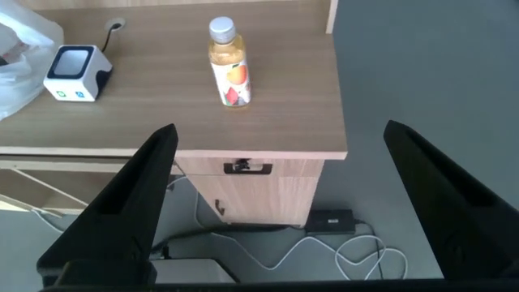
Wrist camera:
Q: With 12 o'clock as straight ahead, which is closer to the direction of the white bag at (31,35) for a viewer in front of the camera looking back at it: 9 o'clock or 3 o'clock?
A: 3 o'clock
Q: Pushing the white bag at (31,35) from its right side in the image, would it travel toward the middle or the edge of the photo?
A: the edge
